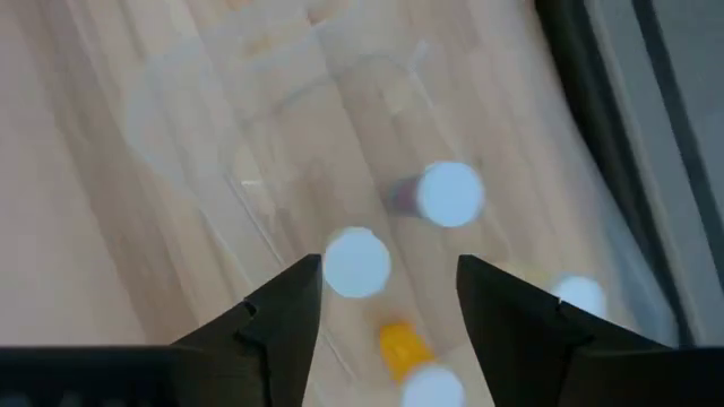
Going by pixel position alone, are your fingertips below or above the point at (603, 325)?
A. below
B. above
B
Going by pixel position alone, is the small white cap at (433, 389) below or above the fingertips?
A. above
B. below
B
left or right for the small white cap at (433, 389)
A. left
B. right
B
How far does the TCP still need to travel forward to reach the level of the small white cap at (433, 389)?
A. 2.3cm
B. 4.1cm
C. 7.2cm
B
